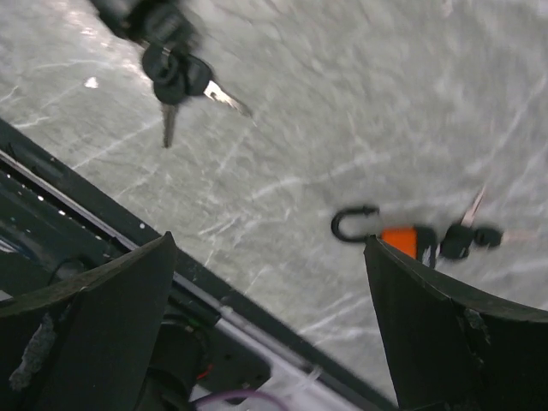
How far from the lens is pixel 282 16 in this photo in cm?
23.4

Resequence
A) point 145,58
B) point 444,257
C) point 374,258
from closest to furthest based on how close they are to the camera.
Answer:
point 374,258
point 145,58
point 444,257

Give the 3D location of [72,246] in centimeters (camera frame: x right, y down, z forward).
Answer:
(-19.1, 3.9, 30.6)

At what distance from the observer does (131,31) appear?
225mm

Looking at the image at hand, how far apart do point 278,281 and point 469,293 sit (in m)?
0.24

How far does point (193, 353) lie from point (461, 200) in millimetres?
268

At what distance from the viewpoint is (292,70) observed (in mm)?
247

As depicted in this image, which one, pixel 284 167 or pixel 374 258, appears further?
pixel 284 167

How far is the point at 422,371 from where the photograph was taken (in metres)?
0.09

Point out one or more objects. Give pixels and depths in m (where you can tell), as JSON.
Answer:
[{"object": "orange padlock", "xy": [398, 239]}, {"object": "key", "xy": [464, 241], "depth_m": 0.278}, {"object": "black padlock", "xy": [158, 21], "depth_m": 0.221}]

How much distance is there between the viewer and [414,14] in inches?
9.07

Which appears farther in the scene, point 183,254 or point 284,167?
point 183,254

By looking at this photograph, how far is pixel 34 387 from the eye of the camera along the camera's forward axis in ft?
0.23

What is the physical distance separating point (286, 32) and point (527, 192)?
231 mm

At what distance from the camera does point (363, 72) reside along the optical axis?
24.5cm

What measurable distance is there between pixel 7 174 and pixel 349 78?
29.6 cm

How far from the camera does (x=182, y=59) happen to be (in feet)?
0.78

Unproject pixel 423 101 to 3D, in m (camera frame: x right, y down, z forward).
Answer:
(0.107, -0.077, 0.251)
